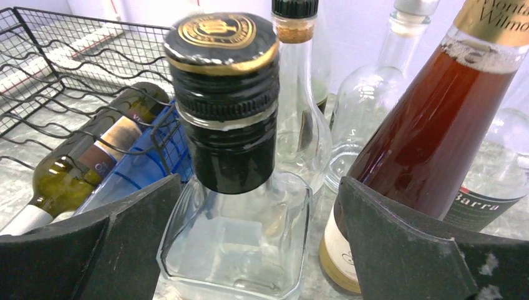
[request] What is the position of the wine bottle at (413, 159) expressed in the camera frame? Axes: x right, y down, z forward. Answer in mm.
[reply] (82, 6, 153)
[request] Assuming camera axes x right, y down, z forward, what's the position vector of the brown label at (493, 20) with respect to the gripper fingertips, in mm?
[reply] (91, -67, -47)
